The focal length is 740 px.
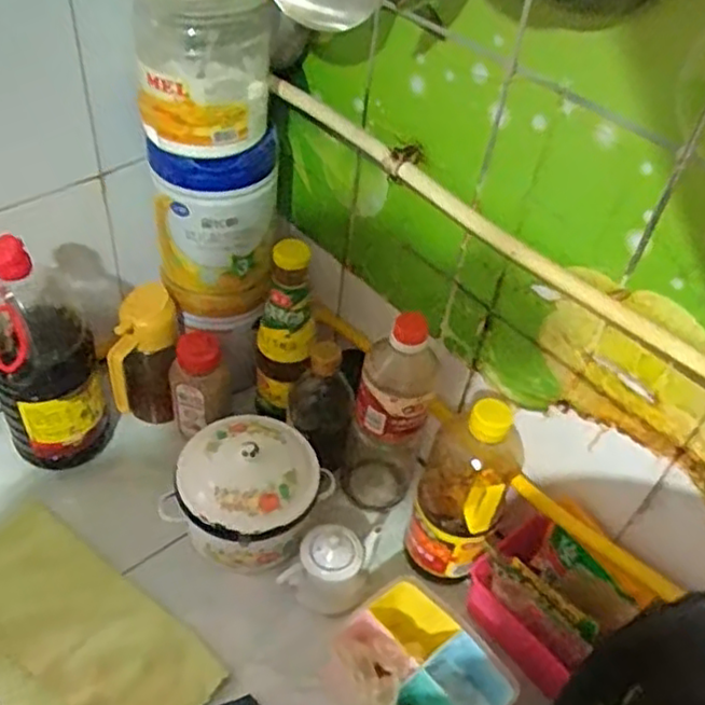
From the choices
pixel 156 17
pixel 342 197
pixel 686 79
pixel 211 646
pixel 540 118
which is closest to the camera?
pixel 686 79

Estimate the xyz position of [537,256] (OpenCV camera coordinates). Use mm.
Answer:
(152, -80, 623)

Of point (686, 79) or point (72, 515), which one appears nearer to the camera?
point (686, 79)

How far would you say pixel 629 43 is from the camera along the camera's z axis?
1.719 feet

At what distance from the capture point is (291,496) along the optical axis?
0.749 metres

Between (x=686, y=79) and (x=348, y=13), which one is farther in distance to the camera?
(x=348, y=13)

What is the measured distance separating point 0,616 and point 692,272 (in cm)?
69.3

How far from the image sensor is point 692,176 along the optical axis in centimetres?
50.6

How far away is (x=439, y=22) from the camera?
638 mm

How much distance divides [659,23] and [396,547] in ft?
1.892

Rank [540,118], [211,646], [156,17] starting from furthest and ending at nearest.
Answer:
[211,646] > [156,17] > [540,118]

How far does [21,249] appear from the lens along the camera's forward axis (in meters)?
0.689

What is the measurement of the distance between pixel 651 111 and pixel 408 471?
0.454 meters

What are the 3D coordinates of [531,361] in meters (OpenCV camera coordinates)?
(0.166, 0.009, 0.701)

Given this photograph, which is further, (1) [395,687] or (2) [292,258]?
(2) [292,258]

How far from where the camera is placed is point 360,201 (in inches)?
31.74

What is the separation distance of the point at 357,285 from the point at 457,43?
370 mm

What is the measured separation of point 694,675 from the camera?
373 mm

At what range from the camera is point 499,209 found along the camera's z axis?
0.657 meters

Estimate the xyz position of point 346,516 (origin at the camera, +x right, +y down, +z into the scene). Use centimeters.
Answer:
(-0.8, 19.2, 86.4)

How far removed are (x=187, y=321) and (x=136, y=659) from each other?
0.367 metres

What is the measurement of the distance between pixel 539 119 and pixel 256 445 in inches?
15.95

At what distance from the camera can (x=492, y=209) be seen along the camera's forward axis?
667 millimetres
